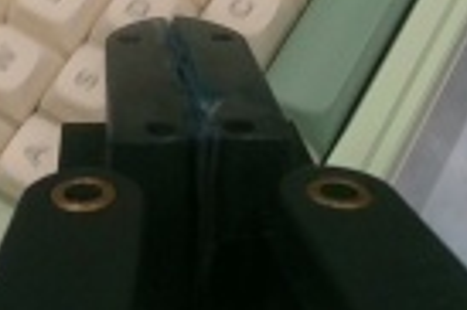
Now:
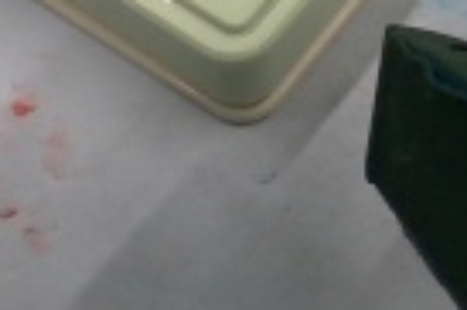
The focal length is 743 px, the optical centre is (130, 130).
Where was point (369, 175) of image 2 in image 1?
out of view
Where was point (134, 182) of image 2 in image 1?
out of view
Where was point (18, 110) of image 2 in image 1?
out of view
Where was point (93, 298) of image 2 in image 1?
out of view
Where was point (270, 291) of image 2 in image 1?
out of view
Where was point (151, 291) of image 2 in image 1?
out of view
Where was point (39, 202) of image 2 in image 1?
out of view
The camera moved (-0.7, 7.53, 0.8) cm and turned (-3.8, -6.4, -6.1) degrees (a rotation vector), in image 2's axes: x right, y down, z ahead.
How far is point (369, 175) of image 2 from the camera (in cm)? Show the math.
In image 1: out of view, so can't triangulate
Estimated depth ~ 11.7 cm
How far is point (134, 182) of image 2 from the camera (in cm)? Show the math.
In image 1: out of view, so can't triangulate
Estimated depth ~ 12.9 cm
